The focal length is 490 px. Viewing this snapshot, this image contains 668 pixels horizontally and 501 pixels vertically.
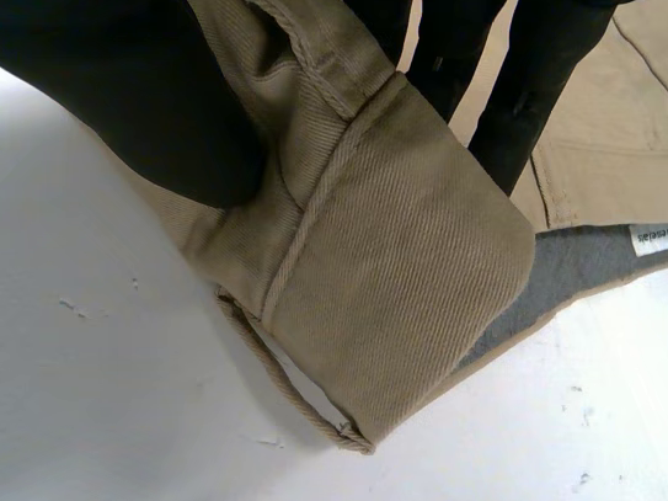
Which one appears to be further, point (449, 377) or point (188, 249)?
point (449, 377)

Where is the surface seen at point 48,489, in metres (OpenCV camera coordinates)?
(-0.063, 0.052, 0.103)

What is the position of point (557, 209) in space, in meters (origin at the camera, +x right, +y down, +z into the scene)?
(0.106, -0.019, 0.234)

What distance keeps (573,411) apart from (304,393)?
0.412 feet

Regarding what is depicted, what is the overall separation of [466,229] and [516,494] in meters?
0.13

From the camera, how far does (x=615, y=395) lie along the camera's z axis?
0.22m

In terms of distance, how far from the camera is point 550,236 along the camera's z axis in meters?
0.23

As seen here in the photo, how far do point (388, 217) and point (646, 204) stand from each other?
24.9 centimetres

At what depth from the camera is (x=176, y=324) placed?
12.6 centimetres

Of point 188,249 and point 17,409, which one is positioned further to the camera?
point 188,249

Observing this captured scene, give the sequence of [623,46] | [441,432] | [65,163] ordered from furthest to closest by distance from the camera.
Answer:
[623,46] → [441,432] → [65,163]

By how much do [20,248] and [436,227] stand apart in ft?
0.31

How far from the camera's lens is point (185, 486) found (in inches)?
4.62

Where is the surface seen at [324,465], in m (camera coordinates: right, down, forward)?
(-0.003, 0.061, 0.138)

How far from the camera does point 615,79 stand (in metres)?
0.30

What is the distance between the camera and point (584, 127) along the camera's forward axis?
0.27 meters

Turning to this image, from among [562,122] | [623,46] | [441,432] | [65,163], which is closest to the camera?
[65,163]

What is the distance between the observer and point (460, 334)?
9.4 centimetres

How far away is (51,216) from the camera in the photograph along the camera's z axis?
0.12 m

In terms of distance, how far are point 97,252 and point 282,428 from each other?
0.07 m

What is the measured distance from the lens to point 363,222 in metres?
0.09
